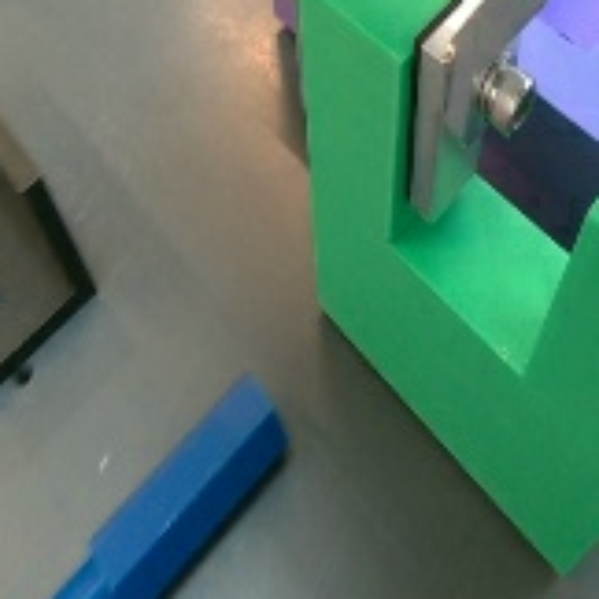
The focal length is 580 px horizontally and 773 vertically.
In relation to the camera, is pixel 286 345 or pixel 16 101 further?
pixel 16 101

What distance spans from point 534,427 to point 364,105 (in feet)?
0.23

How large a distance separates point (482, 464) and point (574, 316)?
69 mm

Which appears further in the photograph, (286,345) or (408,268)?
(286,345)

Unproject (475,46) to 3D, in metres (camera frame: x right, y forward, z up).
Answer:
(0.033, 0.105, 0.036)

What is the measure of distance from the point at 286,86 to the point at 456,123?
0.479 ft

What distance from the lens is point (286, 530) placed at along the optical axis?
177 millimetres

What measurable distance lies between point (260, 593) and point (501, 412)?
79 mm

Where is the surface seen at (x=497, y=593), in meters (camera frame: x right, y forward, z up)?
(0.057, 0.166, -0.064)

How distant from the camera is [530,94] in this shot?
110 mm

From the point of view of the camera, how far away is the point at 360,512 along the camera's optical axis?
0.18m

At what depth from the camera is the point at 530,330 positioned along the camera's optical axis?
5.36 inches

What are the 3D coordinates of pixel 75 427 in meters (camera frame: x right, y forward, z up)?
(-0.072, 0.195, -0.031)

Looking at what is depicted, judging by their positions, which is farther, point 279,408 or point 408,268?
point 279,408

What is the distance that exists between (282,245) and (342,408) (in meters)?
0.05

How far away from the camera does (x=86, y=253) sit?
0.726ft

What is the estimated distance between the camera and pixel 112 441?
192mm

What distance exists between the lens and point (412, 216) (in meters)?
0.15

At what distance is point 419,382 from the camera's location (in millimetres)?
175

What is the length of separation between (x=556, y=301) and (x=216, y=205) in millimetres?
145

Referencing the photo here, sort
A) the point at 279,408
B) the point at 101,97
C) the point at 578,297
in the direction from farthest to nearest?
the point at 101,97
the point at 279,408
the point at 578,297

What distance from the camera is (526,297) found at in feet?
0.46

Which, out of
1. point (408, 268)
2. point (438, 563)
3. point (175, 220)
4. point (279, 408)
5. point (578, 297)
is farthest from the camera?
point (175, 220)
